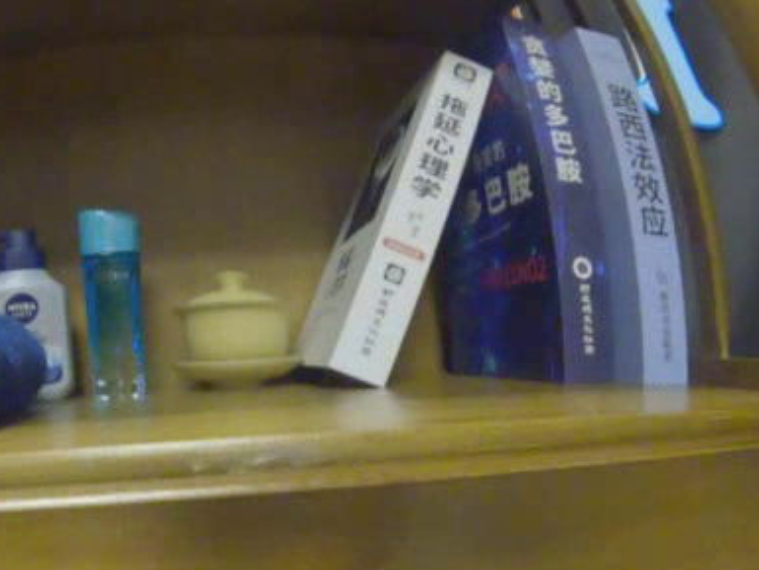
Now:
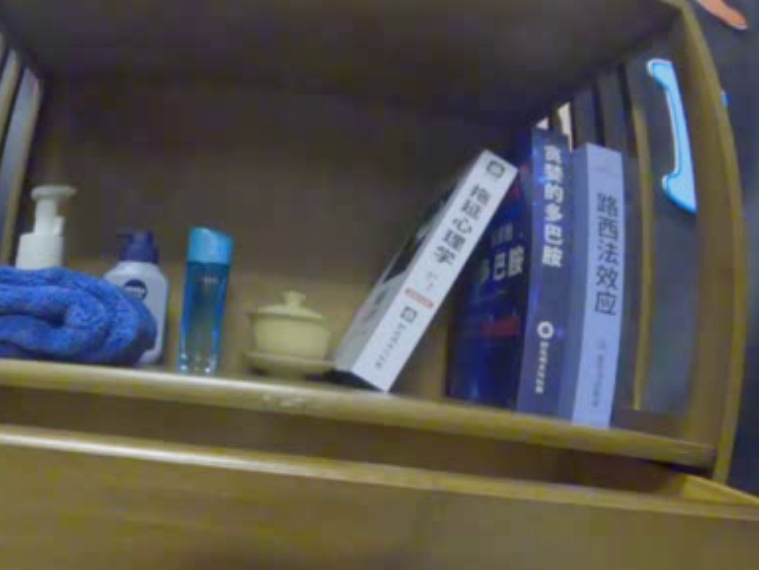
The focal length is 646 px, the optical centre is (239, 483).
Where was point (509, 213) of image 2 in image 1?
[496, 126]
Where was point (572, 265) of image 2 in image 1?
[596, 179]
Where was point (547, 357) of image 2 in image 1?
[591, 305]
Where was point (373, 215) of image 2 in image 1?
[313, 162]
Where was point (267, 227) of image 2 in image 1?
[182, 198]
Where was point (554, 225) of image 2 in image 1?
[561, 131]
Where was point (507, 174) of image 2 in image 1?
[481, 78]
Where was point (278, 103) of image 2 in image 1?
[166, 51]
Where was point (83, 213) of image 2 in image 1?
out of view
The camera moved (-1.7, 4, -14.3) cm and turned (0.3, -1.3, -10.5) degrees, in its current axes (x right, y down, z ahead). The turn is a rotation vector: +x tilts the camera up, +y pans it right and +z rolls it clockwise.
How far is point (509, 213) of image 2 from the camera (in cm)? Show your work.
Match in image 1: (496, 126)
Lens distortion: too large to triangulate
Depth by eye ≈ 45.7 cm
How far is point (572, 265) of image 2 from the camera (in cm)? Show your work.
Match in image 1: (596, 179)
Lens distortion: too large to triangulate
Depth by eye ≈ 41.7 cm
